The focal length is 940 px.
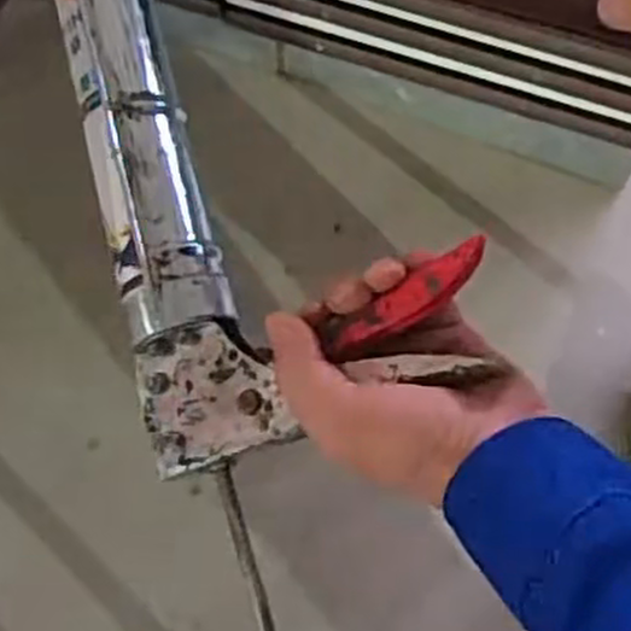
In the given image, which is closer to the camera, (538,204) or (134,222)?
(134,222)

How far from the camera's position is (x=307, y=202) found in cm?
143.0

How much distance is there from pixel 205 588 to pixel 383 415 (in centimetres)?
84.6

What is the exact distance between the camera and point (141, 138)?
45.6 centimetres

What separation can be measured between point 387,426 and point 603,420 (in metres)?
0.98

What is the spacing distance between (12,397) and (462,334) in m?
0.96

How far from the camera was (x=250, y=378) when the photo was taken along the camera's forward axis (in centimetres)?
43.0

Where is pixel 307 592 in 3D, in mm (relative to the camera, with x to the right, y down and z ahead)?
(-11, 334, 1130)

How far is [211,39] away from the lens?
1.55 meters

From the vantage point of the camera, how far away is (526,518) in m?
0.36

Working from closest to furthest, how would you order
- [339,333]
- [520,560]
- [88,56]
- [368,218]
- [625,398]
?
[520,560] < [339,333] < [88,56] < [625,398] < [368,218]

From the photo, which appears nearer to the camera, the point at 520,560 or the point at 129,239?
the point at 520,560

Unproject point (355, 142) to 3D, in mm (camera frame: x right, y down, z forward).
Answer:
(62, -274, 1507)

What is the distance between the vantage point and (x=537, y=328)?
4.352 feet

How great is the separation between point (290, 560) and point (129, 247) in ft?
2.52

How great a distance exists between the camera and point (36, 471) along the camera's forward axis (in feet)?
3.94

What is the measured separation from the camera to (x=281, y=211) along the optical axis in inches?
55.43

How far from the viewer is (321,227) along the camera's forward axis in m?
1.40

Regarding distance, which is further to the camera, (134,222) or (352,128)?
(352,128)

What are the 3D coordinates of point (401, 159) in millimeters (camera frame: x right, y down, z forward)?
(133, -245, 1497)

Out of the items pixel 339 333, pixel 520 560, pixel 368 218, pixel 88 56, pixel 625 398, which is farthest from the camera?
pixel 368 218

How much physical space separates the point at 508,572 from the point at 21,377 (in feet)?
3.39

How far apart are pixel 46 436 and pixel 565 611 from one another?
98.7 centimetres
